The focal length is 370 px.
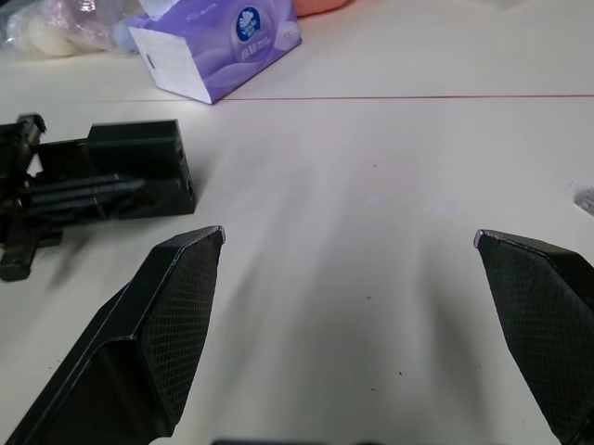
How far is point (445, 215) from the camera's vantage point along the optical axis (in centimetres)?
17.4

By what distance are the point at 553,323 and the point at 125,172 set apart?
187mm

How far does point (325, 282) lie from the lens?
16.2 centimetres

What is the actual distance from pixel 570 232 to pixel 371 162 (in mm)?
99

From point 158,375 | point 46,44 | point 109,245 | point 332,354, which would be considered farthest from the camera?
point 46,44

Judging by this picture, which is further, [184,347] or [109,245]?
[109,245]

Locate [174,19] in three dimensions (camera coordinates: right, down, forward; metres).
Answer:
(-0.092, -0.159, 0.284)

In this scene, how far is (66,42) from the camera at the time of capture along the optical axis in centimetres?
44.2

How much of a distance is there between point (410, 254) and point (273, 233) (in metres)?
0.068

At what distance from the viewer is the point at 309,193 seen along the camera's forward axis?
0.203m

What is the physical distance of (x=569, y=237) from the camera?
153mm

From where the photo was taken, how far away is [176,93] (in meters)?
0.319

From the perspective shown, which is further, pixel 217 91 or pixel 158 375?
pixel 217 91

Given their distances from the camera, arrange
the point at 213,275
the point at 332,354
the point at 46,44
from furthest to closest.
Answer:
the point at 46,44 → the point at 332,354 → the point at 213,275

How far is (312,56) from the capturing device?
0.314 m

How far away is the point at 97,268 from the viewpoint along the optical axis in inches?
7.50

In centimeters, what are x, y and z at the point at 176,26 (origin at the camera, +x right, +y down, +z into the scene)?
(-8.9, -15.0, 27.8)

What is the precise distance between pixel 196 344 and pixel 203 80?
0.855 ft

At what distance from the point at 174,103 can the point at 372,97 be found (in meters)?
0.164

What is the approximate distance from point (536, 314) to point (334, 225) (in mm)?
114

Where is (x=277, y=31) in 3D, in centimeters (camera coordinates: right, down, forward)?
(-1.4, -17.4, 33.2)

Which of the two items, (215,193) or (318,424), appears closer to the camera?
(318,424)

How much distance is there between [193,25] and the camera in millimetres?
280
